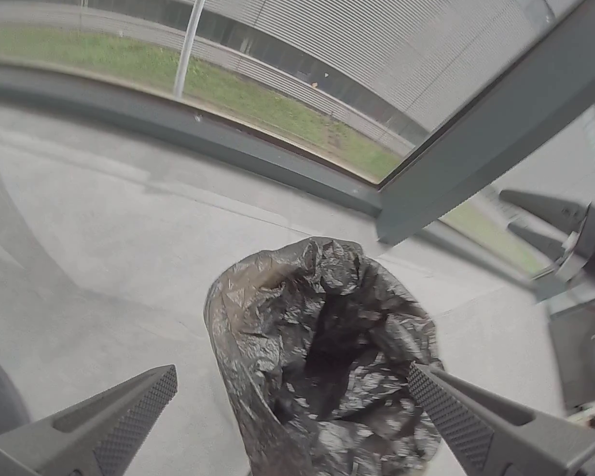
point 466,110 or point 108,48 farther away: point 466,110
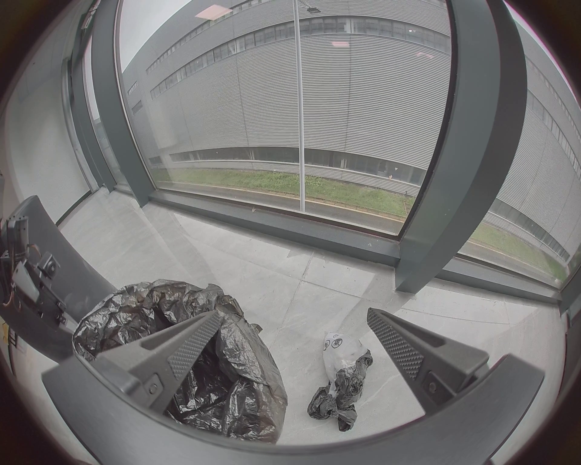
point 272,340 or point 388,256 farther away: point 388,256
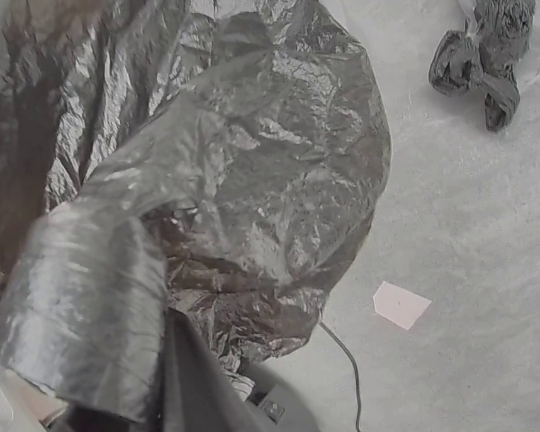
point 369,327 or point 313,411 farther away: point 313,411
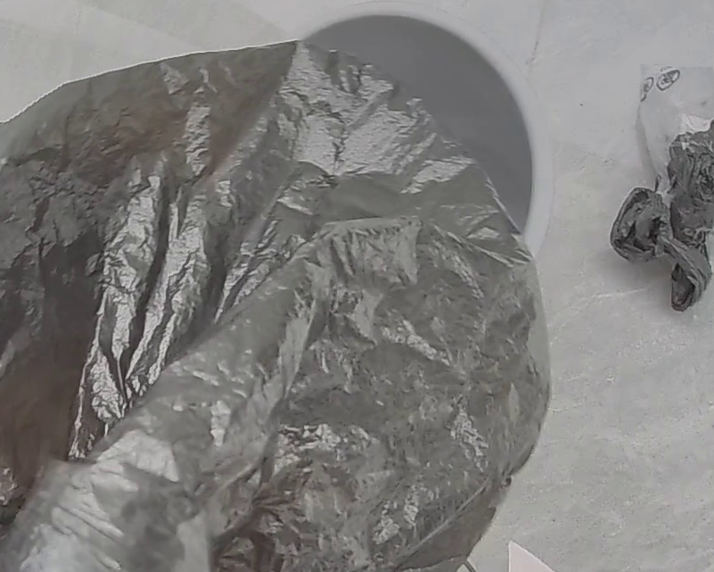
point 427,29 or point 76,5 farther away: point 76,5
